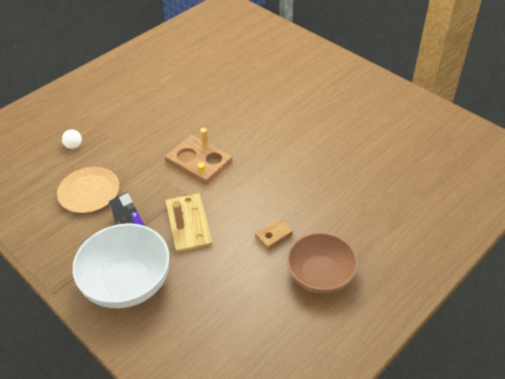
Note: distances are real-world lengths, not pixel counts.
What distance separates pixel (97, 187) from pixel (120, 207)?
Approx. 12.3 centimeters

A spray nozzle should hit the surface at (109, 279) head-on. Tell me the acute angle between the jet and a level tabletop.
Approx. 90 degrees

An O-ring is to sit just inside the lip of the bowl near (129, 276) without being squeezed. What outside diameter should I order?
Approx. 16.8 centimeters

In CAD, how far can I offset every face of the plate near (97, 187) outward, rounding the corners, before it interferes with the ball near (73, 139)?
Approx. 7.3 centimeters

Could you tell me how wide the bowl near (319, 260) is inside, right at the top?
Approx. 12.3 centimeters

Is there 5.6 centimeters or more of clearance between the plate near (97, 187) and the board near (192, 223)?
Yes

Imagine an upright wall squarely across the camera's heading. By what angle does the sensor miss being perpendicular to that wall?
Approx. 42 degrees

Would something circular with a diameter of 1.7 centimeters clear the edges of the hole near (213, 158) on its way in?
Yes

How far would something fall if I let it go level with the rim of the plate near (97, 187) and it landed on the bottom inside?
Approx. 1.0 centimeters

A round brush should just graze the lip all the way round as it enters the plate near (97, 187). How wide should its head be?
Approx. 12.8 centimeters

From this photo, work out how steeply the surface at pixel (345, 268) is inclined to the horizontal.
Approx. 32 degrees

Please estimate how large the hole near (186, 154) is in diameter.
Approx. 4.5 centimeters

